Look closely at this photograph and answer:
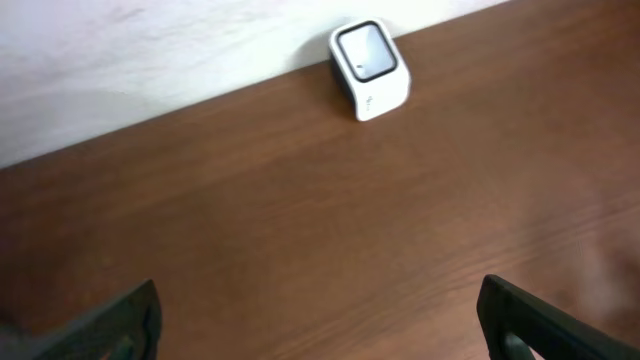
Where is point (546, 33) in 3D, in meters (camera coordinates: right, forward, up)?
(0.411, 0.587, 0.270)

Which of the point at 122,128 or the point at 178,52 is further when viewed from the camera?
the point at 122,128

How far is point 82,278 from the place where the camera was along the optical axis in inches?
16.83

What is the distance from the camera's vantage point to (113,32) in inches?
15.61

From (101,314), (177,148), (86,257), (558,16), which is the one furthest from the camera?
(558,16)

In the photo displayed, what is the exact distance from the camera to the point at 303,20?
48.9 centimetres

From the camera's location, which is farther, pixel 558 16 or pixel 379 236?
pixel 558 16

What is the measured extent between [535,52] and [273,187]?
516 millimetres

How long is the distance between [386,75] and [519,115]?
0.755ft

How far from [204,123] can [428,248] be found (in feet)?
1.28

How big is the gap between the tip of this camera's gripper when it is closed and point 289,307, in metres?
0.34

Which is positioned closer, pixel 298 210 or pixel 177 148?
pixel 298 210

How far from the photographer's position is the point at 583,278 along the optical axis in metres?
0.41

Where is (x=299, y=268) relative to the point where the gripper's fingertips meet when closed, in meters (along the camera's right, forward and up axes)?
(-0.028, 0.330, -0.081)

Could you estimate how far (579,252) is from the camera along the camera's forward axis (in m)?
0.42

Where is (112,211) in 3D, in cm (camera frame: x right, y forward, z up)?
(-30.3, 46.7, -4.4)

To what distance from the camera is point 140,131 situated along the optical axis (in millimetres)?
523

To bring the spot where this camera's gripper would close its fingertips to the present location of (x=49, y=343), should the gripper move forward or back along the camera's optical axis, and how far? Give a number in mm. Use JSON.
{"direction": "back", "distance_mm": 31}

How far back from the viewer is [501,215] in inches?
17.54

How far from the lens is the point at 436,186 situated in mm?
468

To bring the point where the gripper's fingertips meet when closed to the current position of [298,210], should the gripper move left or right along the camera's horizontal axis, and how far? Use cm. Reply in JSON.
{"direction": "left", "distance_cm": 3.2}

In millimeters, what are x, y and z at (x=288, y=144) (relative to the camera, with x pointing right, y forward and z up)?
(-51, 505, 56)

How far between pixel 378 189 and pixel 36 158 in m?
0.54

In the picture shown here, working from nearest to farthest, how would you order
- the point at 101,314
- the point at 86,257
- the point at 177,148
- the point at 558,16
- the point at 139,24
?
the point at 101,314, the point at 139,24, the point at 86,257, the point at 177,148, the point at 558,16

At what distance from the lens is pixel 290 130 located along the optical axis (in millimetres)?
515

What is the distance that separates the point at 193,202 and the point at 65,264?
0.18 m

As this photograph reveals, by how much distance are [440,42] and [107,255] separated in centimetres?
63.5
